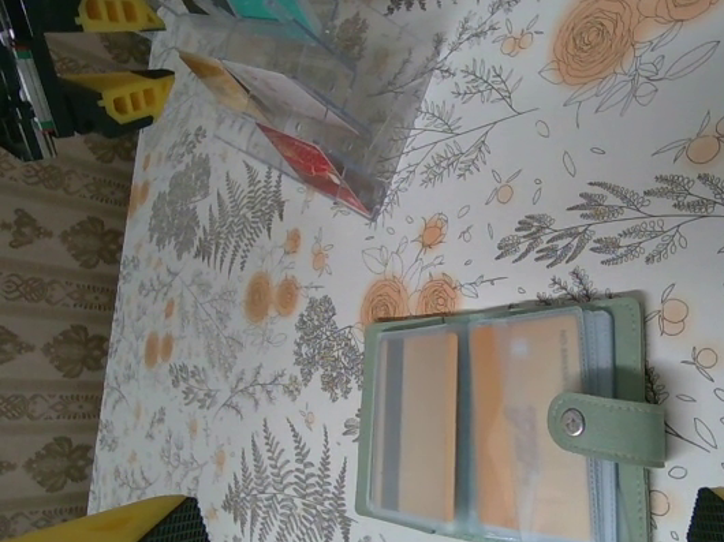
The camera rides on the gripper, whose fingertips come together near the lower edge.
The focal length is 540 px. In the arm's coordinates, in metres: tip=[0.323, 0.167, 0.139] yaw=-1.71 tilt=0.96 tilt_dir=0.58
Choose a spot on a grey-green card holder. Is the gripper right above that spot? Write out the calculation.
Grey-green card holder: pixel (622, 426)
Spot straight below the gripper: (694, 473)
Gap right in the picture ≈ -0.015 m
Gap up in the picture ≈ 0.016 m
Picture right, in the arm's axes = (cos(yaw), sin(yaw)) = (cos(-1.71), sin(-1.71)) = (-0.139, -0.990)
Picture up, in the arm's axes = (-sin(yaw), cos(yaw)) = (0.990, -0.139)
Move = gap right · picture right + gap up · picture up = -0.015 · (-0.139, -0.990) + 0.016 · (0.990, -0.139) = (0.018, 0.013) m
Target = tip + move = (0.323, 0.167) + (0.018, 0.013) = (0.341, 0.180) m
Distance to move = √(0.018² + 0.013²) = 0.022 m
Lined up (within 0.02 m)? 0.022 ≥ 0.02, so no
